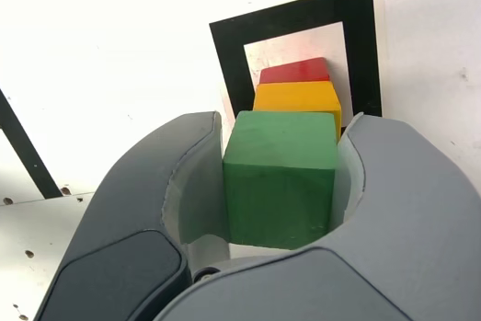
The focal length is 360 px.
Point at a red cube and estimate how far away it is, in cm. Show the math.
Pixel: (296, 70)
Edges: (260, 73), (327, 68)
Apparent span = √((327 − 260)² + (73 − 68)²) = 67 px
Physical span ≈ 4.2 cm
Distance = focal length × physical span ÷ apparent span = 360 × 4.2 ÷ 67 = 22.6 cm
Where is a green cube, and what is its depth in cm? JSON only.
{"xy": [280, 181], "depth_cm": 11.2}
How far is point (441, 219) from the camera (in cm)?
6.6
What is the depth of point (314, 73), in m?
0.206
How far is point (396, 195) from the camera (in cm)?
7.2
